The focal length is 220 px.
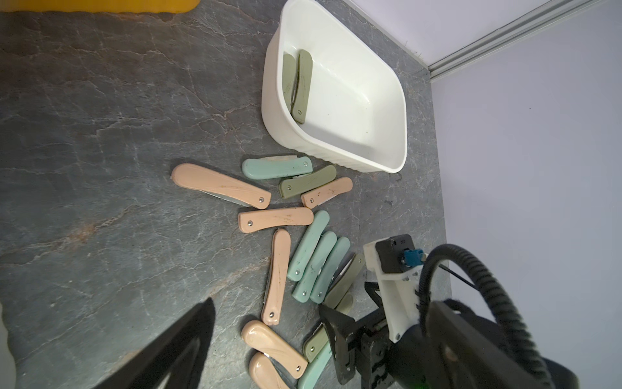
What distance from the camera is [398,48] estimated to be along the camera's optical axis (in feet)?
1.721

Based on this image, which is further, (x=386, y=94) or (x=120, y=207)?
(x=386, y=94)

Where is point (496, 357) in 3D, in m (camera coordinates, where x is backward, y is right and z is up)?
(-0.065, 0.054, -0.046)

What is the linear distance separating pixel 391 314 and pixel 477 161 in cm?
55.6

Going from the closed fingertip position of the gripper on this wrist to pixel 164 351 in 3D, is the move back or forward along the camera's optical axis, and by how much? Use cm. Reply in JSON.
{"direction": "back", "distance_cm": 2.7}

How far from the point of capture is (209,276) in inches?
8.52

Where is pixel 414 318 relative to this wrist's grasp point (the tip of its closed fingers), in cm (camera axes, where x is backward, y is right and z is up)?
(-11.1, 9.5, -6.2)

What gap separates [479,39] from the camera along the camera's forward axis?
578mm

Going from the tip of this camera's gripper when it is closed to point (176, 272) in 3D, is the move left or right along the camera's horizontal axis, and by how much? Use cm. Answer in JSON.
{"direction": "left", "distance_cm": 12.6}

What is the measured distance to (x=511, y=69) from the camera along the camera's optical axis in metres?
0.548

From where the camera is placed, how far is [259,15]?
0.937 ft

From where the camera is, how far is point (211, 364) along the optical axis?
0.688 feet

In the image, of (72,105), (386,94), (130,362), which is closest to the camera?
(130,362)

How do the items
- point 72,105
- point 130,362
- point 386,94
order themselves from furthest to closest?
point 386,94
point 72,105
point 130,362

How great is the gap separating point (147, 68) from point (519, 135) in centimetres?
73.6

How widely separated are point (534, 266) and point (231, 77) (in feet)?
2.308

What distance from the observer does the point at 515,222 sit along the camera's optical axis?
52.3cm

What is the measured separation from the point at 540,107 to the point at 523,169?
0.139 metres

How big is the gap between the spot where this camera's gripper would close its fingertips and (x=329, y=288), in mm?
229

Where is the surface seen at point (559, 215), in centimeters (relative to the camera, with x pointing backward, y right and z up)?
(-47.7, 53.9, -4.8)

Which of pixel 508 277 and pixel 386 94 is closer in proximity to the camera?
pixel 386 94

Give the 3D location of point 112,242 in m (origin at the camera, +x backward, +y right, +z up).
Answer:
(-0.175, -0.161, -0.039)

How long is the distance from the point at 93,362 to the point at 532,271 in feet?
2.441

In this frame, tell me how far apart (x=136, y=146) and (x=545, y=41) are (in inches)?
32.01

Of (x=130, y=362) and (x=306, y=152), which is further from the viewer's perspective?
(x=306, y=152)

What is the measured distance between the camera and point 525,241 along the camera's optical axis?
50.8cm

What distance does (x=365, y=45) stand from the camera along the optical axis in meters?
0.317
